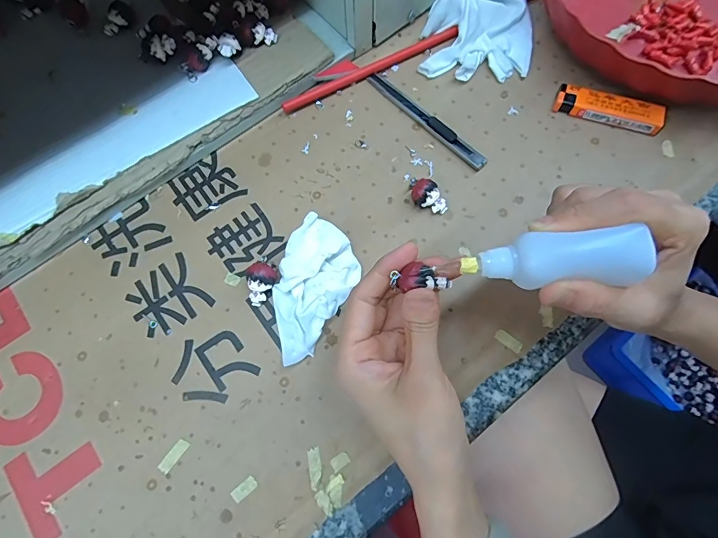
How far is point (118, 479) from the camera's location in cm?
25.3

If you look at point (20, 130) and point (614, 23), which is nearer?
point (20, 130)

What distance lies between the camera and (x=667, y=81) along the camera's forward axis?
0.29m

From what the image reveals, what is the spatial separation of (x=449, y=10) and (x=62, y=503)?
460 millimetres

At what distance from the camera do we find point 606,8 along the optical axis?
385mm

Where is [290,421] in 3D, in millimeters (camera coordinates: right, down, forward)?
(-44, 98, 262)

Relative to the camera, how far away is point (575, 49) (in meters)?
0.33

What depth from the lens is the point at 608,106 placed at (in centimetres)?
31.8

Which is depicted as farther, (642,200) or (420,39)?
(420,39)

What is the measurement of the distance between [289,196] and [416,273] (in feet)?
0.46

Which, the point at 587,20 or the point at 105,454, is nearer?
the point at 105,454

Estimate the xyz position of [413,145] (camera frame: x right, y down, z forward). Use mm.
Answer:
(44, -99, 328)

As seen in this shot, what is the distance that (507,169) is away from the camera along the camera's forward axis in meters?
0.32

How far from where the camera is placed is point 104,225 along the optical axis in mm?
311

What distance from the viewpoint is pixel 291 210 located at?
31.2 centimetres

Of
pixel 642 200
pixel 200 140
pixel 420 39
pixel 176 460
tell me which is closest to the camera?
pixel 642 200

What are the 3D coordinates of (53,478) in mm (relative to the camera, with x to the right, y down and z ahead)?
(-189, 130, 254)

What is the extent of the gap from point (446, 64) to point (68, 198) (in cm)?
31.2

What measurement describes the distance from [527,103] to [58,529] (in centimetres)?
44.3

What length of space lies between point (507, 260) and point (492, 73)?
0.714 ft

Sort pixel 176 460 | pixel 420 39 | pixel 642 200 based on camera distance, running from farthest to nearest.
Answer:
1. pixel 420 39
2. pixel 176 460
3. pixel 642 200

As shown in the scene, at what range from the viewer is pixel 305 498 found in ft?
0.82

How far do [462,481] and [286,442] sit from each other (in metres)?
0.11
